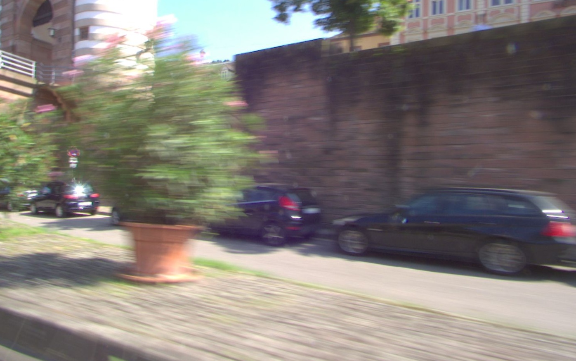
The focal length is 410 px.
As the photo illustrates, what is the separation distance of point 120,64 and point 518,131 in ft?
30.4

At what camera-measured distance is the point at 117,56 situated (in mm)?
3856

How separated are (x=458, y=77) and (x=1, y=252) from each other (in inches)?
409

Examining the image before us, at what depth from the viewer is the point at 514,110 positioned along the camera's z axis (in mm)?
9966

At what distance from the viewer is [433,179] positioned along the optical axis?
10831 mm

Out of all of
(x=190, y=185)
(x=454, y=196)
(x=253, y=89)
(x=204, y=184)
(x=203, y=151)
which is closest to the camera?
(x=203, y=151)

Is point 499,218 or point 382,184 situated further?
point 382,184

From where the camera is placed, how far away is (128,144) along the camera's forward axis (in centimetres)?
399

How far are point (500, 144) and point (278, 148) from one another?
617cm

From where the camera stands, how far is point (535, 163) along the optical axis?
9.76 metres

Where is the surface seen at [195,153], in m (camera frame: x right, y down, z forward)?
(-0.90, -0.26, 3.87)

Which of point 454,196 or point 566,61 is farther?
point 566,61

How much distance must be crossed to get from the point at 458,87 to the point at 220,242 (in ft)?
23.4

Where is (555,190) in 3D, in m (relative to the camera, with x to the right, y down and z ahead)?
(5.90, 0.20, 9.57)

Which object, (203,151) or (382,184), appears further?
(382,184)

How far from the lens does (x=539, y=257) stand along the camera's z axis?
6824 millimetres

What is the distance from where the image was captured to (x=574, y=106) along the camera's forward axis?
9410 millimetres

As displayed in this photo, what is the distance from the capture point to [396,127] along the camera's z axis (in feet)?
37.1

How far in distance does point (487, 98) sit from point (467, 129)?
820 mm

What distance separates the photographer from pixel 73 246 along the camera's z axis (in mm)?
6621

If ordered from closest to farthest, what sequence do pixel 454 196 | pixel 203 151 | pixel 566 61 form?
pixel 203 151
pixel 454 196
pixel 566 61

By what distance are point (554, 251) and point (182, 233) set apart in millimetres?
5859

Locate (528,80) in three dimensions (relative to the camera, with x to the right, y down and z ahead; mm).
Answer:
(5529, -2220, 9822)
